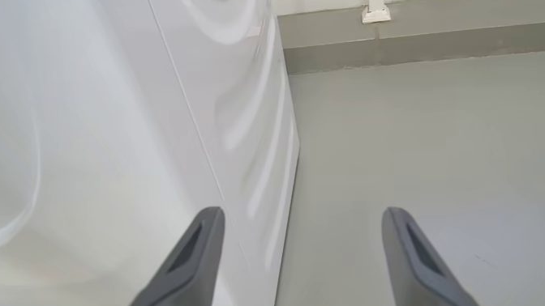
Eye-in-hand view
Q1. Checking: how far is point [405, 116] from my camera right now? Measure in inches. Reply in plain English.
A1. Point [405, 116] lies at roughly 30.8 inches from the camera.

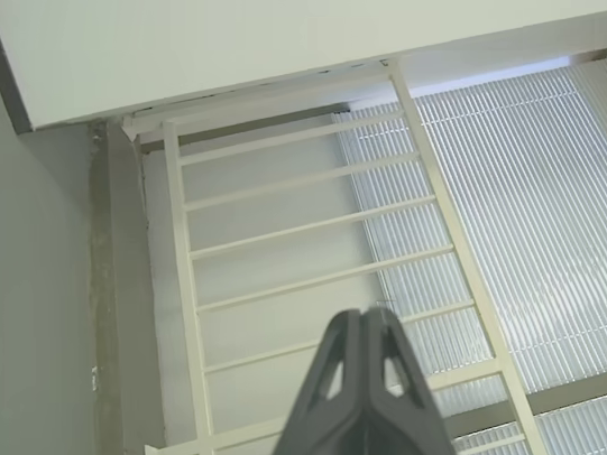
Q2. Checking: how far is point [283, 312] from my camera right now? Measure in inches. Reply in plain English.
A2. Point [283, 312] lies at roughly 51.2 inches from the camera.

